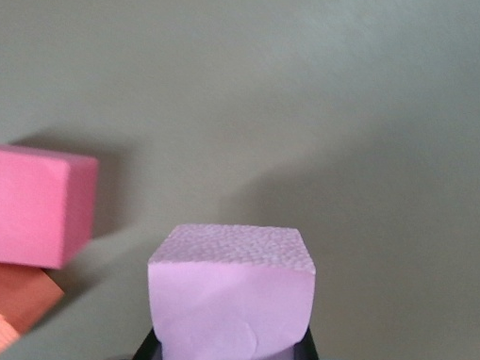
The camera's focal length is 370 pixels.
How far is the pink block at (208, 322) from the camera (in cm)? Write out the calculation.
True span ≈ 5.6 cm
Endpoints: (152, 320), (306, 326)
Span in the image = √((306 − 152)² + (326 − 320)²) = 154 px
Distance from the camera = focal length × true span ÷ span in the image = 370 × 5.6 ÷ 154 = 13.5 cm
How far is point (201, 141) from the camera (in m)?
0.256
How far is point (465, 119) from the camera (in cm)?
28.0
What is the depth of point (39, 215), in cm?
19.5
